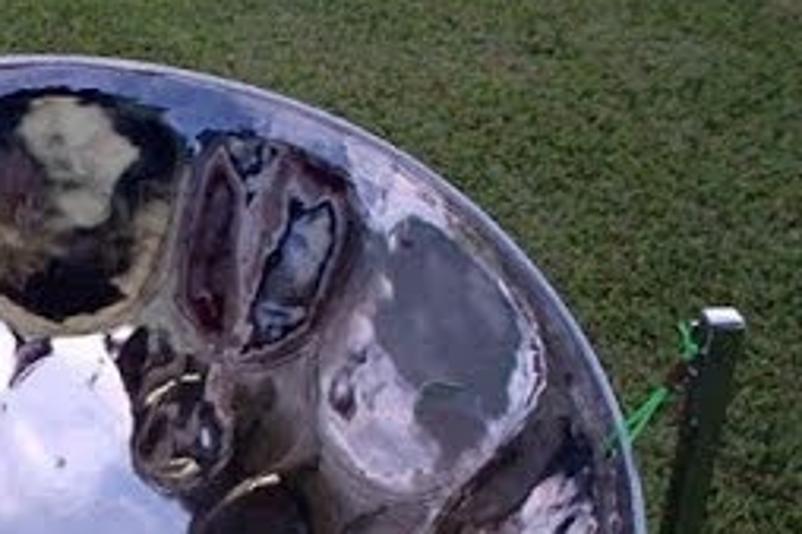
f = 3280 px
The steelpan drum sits 1.74 m from the camera.
